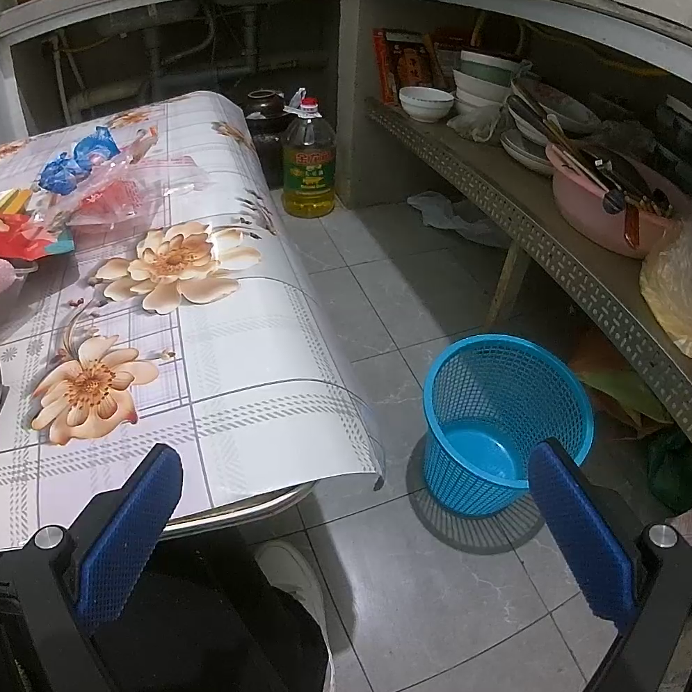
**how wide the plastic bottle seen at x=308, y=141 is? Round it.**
14 centimeters.

